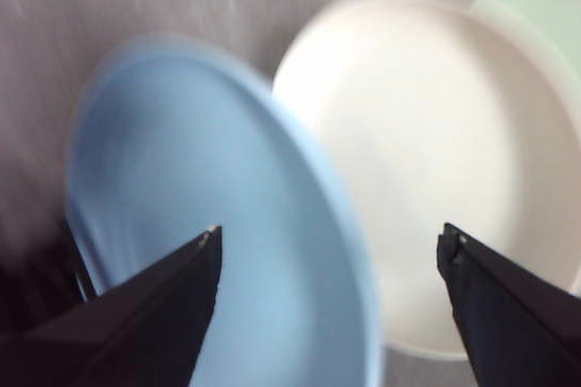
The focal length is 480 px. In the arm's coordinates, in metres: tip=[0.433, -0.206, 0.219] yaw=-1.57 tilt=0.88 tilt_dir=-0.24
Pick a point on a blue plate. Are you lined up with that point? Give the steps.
Blue plate: pixel (183, 145)
Spot straight below the gripper: (276, 297)
Error right in the image ≈ -0.048 m
Error up in the image ≈ 0.070 m
Image right, in the arm's axes = (cos(yaw), sin(yaw)) = (cos(-1.57), sin(-1.57)) = (0.001, -1.000)
Image up, in the arm's axes = (-sin(yaw), cos(yaw)) = (1.000, 0.001)
Move = error right × image right + error up × image up = -0.048 × (0.001, -1.000) + 0.070 × (1.000, 0.001) = (0.070, 0.048) m
Goal = tip + move = (0.433, -0.206) + (0.070, 0.048) = (0.503, -0.158) m
Length of the move = √(0.070² + 0.048²) = 0.085 m
Lined up (within 0.02 m)? 0.085 ≥ 0.02, so no
